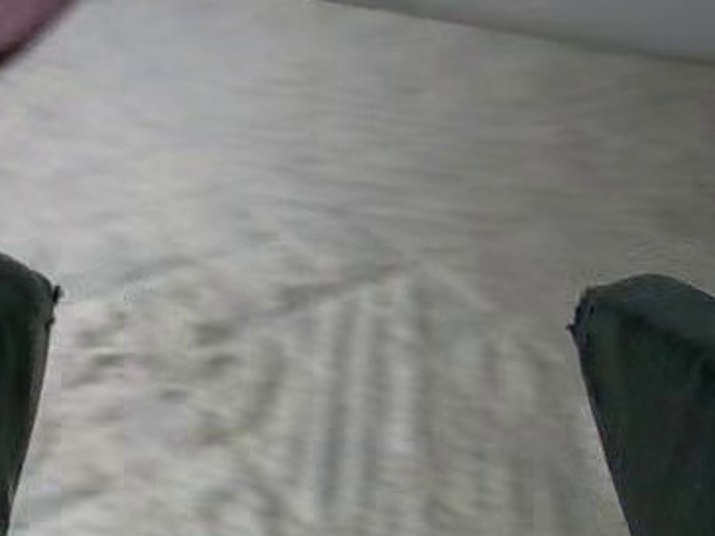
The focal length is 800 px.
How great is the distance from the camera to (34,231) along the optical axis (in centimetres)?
71.8

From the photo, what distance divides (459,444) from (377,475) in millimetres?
75

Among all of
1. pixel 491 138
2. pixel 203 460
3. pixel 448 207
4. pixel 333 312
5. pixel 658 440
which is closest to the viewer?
pixel 658 440

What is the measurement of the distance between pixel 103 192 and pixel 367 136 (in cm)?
34.4

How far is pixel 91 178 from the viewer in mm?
804

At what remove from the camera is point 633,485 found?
0.10m

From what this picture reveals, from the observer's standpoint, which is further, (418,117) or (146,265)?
(418,117)

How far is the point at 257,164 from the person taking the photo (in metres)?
0.89

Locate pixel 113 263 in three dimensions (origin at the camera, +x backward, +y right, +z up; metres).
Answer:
(-0.703, -0.220, 0.005)

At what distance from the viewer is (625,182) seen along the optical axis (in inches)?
40.02

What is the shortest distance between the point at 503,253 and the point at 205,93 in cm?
43.2

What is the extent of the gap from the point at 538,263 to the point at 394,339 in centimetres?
21.5

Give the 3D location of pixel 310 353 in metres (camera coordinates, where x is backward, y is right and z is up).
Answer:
(-0.659, -0.040, -0.070)

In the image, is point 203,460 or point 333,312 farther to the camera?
point 333,312

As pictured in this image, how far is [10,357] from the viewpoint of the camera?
8.3 cm

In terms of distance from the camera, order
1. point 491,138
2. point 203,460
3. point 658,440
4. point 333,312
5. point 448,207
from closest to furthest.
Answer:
point 658,440
point 203,460
point 333,312
point 448,207
point 491,138

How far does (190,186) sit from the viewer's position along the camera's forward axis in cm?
82.8

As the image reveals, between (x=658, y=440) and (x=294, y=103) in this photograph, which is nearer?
(x=658, y=440)

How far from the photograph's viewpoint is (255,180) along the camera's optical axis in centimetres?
85.8

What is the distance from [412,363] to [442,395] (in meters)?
0.04

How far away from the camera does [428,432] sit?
0.62m

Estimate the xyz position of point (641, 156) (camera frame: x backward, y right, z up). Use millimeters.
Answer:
(-1082, 357, 143)

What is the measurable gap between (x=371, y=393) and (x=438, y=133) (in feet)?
1.58
